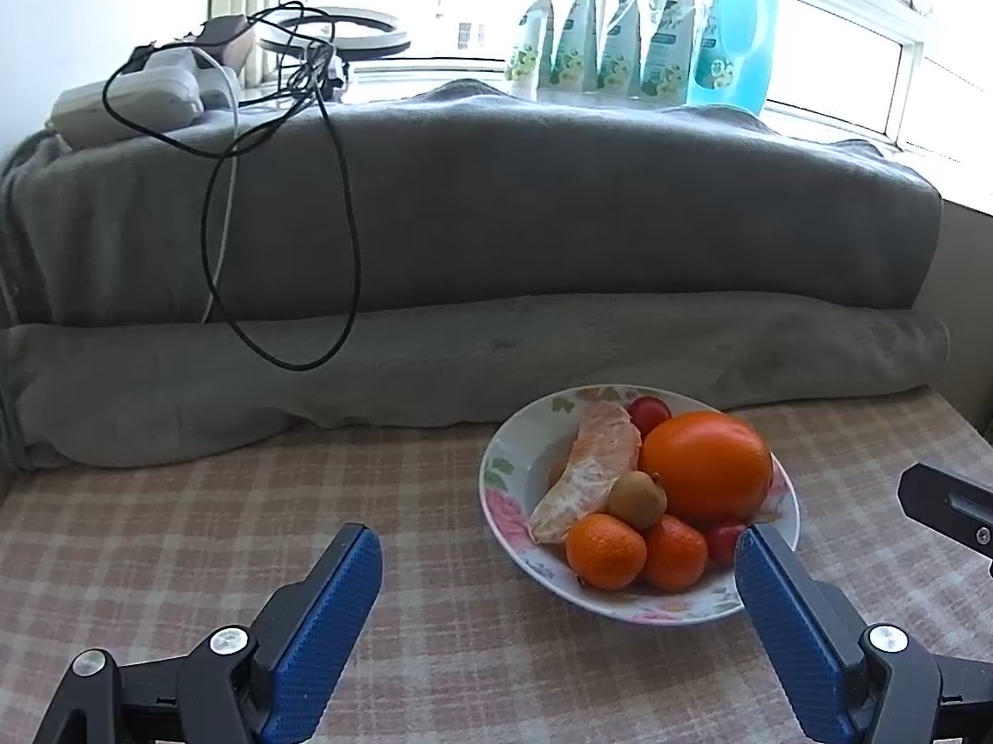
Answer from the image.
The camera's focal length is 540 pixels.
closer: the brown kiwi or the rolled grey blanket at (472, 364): The brown kiwi.
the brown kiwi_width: 0.028 metres.
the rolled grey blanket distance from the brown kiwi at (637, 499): 0.144 metres.
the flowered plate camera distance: 0.308 metres.
